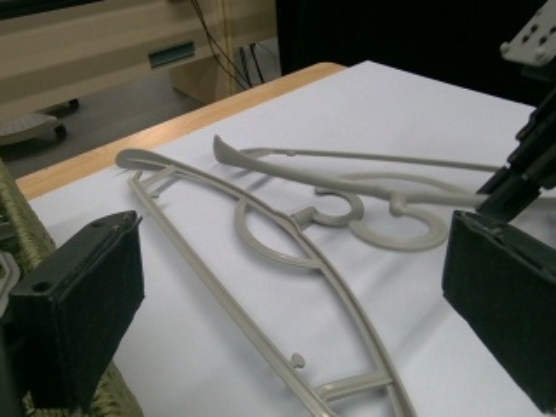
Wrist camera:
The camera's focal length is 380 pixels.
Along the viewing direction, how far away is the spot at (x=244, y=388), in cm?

About 24.6 cm.

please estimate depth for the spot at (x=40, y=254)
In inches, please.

Maybe 7.2 in.

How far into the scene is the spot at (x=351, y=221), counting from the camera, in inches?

About 14.5 in from the camera.

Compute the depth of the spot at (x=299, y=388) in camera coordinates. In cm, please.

I'd estimate 22.6 cm.

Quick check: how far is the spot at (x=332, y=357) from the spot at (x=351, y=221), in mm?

Best guess: 142 mm.

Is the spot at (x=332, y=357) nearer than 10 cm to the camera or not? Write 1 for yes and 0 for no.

0

